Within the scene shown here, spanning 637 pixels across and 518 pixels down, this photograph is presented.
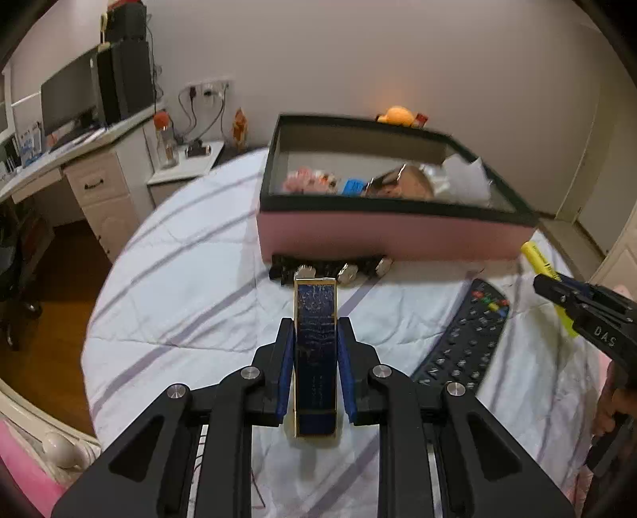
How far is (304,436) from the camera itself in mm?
92

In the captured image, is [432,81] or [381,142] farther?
[432,81]

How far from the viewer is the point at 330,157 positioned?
0.33 meters

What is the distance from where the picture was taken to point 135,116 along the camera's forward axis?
0.66 m

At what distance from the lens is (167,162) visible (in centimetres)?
89.7

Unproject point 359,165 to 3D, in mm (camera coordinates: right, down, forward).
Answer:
(65, -133, 318)

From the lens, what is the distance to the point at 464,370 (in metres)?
0.12

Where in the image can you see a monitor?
(71, 99)

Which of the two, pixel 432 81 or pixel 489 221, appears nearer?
pixel 489 221

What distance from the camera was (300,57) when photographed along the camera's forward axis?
0.87 metres

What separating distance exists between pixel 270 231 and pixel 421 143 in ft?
1.04

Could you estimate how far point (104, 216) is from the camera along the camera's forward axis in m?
0.74

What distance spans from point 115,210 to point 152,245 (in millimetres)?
865

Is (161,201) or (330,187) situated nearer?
(330,187)

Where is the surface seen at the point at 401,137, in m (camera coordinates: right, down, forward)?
(0.141, -0.198, 0.336)

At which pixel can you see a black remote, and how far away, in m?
(466, 351), 0.129 m

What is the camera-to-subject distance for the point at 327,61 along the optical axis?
89.9 centimetres

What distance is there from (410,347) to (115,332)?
207mm

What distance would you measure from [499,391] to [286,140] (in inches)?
14.96
